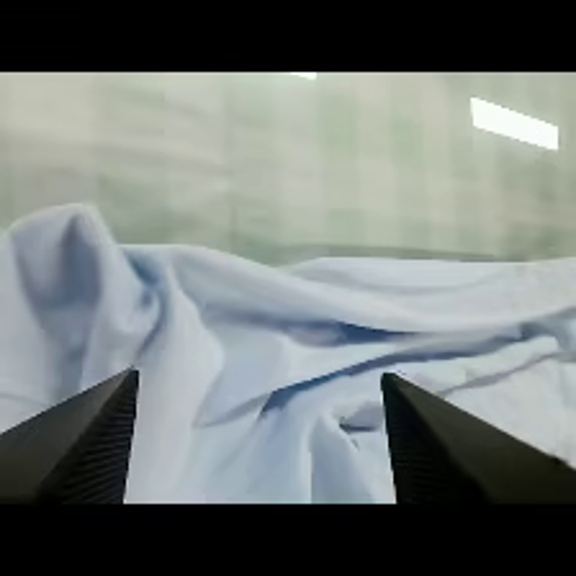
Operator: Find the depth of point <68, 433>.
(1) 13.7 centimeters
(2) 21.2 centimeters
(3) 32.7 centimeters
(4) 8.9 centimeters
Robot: 4
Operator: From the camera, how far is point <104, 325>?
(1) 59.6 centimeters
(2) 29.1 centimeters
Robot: 2
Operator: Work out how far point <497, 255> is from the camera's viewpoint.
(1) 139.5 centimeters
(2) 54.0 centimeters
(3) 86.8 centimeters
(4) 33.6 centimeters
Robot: 2
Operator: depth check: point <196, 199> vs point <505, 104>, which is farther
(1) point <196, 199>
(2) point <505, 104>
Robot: 2
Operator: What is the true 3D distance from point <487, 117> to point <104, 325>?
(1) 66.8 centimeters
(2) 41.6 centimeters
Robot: 2
